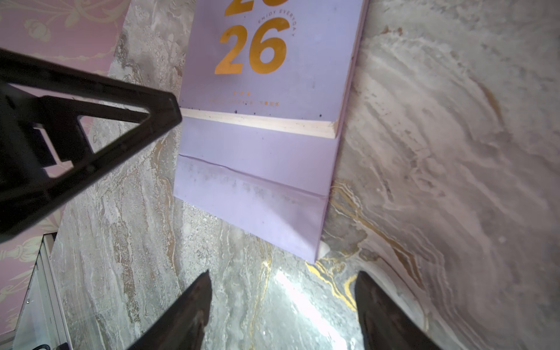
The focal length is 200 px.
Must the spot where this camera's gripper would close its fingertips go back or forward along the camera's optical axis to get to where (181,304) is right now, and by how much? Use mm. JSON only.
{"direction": "back", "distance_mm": 20}

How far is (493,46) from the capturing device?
91 millimetres

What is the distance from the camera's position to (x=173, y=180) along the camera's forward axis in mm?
204

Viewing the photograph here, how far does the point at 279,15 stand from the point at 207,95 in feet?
0.26

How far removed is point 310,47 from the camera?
0.396 ft

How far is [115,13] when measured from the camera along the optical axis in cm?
31.3

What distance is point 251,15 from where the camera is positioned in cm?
14.7

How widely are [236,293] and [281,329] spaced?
42 millimetres

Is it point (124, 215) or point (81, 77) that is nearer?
point (81, 77)

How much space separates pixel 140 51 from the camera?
254 millimetres

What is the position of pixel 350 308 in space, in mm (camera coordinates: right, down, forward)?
(41, 74, 114)

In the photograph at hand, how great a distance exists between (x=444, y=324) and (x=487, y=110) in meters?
0.10

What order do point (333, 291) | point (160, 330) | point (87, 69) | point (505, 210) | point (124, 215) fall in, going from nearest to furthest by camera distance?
point (160, 330)
point (505, 210)
point (333, 291)
point (124, 215)
point (87, 69)

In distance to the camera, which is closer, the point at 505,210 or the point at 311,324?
the point at 505,210

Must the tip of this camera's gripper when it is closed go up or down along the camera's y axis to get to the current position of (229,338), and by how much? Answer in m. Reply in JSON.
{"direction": "down", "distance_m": 0.073}

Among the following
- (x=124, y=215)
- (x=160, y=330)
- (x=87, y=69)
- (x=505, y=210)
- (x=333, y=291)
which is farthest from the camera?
(x=87, y=69)

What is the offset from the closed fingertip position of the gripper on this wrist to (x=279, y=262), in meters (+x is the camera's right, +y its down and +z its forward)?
(-0.001, 0.009, 0.044)

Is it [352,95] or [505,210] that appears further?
[352,95]

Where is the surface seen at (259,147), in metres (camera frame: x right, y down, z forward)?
(-0.015, -0.017, 0.146)

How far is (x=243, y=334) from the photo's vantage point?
15.0 centimetres

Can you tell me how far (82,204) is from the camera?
31.6 centimetres

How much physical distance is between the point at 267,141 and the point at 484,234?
4.89 inches

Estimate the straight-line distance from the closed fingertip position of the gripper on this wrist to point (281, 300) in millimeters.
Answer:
52

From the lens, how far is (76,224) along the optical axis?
324 millimetres

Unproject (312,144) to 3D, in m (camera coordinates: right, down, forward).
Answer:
(0.021, -0.016, 0.126)

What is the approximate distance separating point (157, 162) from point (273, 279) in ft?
0.57

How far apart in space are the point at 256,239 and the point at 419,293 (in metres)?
0.10
